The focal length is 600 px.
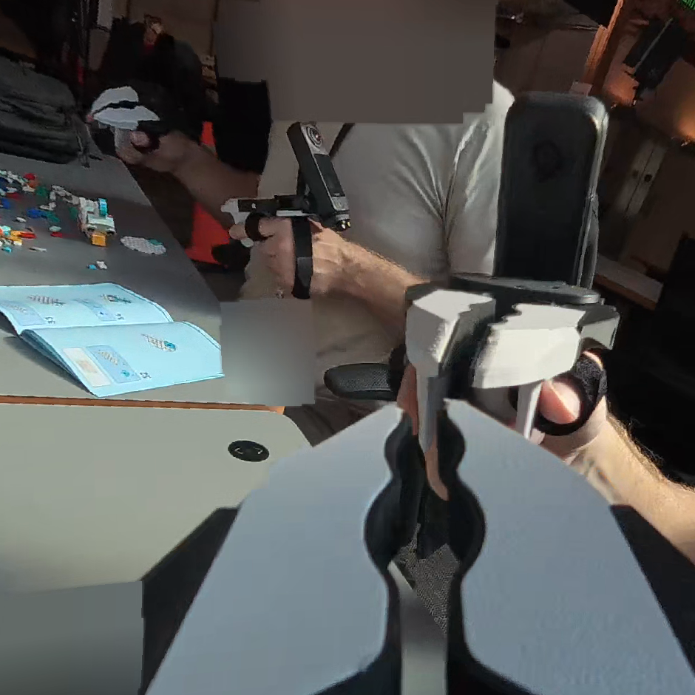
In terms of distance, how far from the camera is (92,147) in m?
1.587

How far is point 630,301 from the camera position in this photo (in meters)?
2.277

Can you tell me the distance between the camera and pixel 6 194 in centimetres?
105.8

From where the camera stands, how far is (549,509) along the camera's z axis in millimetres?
88

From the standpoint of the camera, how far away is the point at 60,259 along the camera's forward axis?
860mm

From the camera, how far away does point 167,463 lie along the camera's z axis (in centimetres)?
49.0

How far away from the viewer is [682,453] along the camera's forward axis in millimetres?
1830

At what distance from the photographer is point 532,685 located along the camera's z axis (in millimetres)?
60

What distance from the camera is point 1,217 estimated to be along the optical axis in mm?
953
